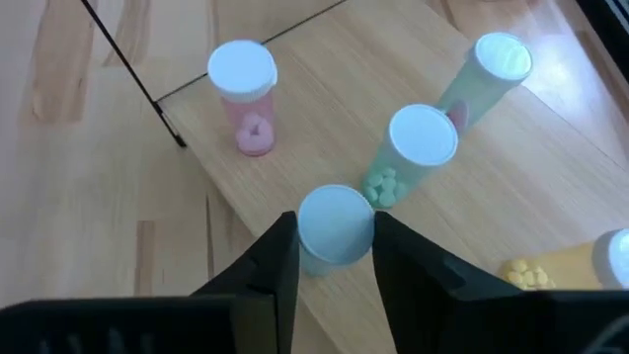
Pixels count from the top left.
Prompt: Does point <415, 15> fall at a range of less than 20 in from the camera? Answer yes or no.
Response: yes

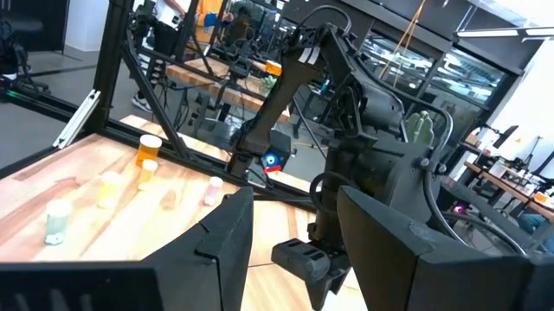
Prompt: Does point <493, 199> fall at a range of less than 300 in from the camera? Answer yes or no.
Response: yes

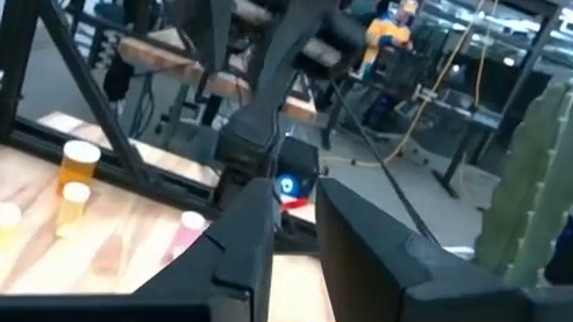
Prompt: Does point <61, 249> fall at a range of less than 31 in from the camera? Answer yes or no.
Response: yes

